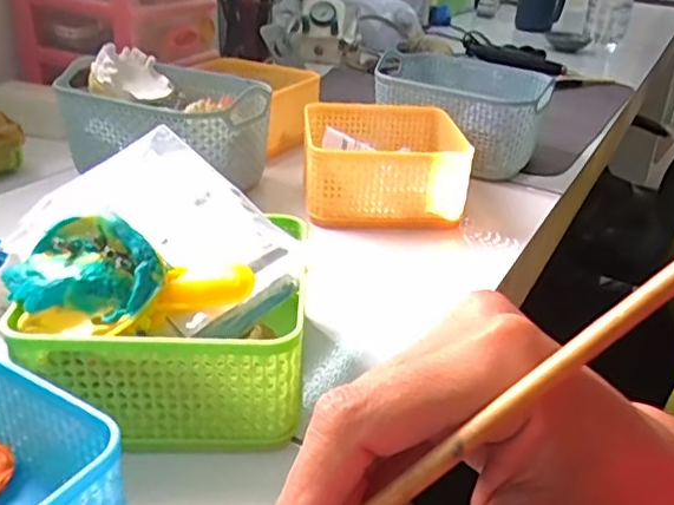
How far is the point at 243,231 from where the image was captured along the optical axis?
0.354 m

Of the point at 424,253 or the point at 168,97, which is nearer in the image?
the point at 424,253

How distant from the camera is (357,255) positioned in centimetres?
52.5

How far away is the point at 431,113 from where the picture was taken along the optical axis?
0.603 meters

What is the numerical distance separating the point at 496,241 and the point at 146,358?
32.2 cm

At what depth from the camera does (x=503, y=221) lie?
21.89 inches

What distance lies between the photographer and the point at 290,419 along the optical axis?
312 millimetres

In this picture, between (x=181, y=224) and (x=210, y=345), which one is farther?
(x=181, y=224)

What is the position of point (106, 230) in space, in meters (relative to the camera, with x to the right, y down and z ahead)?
(-0.106, -0.010, 0.309)

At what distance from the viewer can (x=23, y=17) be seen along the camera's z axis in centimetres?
71.3

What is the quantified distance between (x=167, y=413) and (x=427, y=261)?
0.897 ft

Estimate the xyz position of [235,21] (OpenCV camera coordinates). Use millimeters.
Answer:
(-140, -320, 926)

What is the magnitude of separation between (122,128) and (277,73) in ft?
0.790

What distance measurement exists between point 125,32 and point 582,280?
1.103 meters

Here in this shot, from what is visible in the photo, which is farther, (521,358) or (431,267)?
(431,267)

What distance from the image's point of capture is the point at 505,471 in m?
0.161

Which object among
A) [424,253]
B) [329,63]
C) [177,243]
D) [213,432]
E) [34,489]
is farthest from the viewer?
[329,63]

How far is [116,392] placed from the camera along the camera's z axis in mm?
296

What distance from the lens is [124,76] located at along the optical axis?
0.595m

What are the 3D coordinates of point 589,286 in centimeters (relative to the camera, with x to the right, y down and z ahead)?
(55.3, 7.4, 143.5)

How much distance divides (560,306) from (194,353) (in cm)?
128.8

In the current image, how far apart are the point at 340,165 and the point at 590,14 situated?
1.055 meters

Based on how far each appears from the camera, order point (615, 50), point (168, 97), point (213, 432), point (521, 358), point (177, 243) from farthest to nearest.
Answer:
point (615, 50) > point (168, 97) > point (177, 243) > point (213, 432) > point (521, 358)
